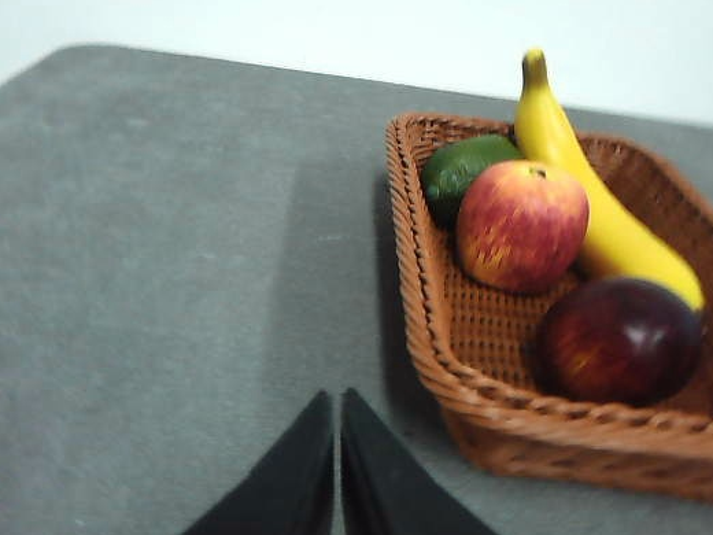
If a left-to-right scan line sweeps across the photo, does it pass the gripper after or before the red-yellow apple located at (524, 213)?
before
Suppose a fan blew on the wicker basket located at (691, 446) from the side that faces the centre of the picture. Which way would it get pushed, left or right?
right
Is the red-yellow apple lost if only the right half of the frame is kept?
no
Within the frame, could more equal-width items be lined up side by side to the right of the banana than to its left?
no
